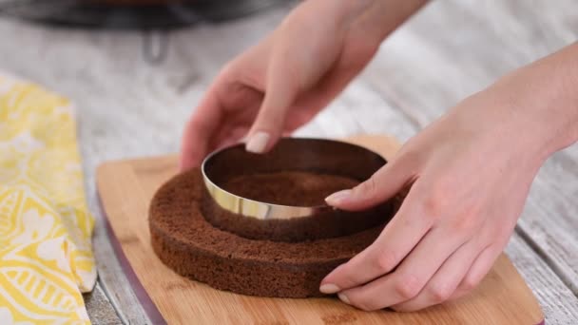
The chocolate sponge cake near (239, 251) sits 841 mm from the camera.
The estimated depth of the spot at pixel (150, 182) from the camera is 1015 mm.
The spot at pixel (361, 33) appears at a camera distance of 1032 mm.
